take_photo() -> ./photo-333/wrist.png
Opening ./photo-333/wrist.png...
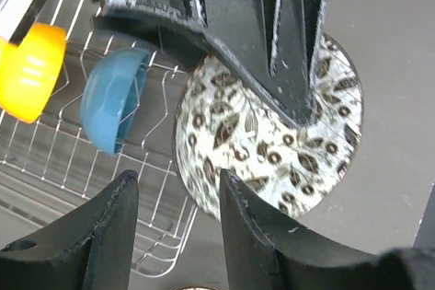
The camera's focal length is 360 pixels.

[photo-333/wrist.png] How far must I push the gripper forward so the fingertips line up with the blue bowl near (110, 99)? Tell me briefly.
Approximately 0.160 m.
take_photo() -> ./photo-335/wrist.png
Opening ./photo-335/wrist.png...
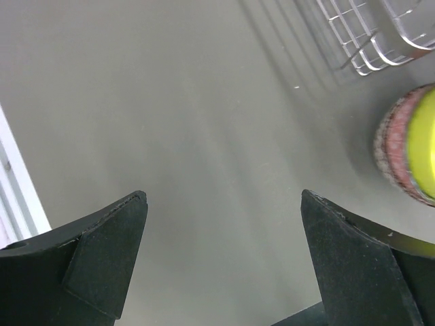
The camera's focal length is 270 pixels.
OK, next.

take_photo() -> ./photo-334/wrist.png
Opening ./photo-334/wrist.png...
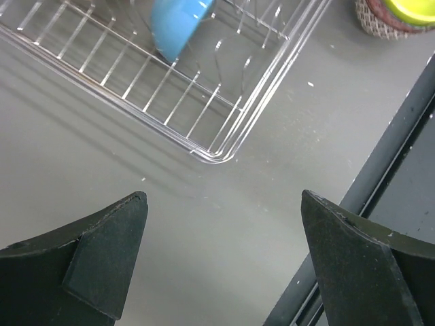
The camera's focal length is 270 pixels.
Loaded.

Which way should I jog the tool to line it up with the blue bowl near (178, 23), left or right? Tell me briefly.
Easy: left.
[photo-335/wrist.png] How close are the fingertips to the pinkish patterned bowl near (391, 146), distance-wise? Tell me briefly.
The fingertips are 0.179 m from the pinkish patterned bowl near (391, 146).
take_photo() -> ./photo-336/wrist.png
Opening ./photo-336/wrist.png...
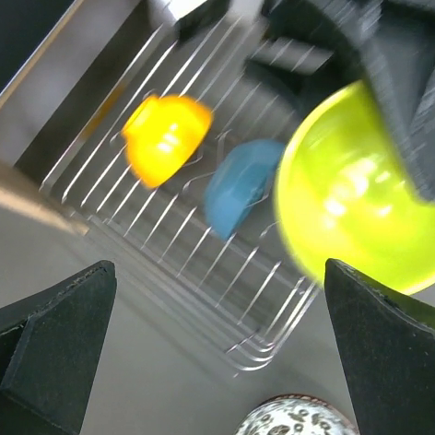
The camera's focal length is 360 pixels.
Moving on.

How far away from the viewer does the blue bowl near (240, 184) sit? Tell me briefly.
Maybe 0.342 m.
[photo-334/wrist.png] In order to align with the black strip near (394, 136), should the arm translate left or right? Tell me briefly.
My answer: right.
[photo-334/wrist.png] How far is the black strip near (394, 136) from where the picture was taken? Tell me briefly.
Roughly 0.361 m from the viewpoint.
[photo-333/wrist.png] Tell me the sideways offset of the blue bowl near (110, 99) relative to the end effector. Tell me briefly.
0.063 m to the left to line up with the blue bowl near (110, 99).
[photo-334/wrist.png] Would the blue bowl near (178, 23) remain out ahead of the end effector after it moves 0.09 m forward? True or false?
true
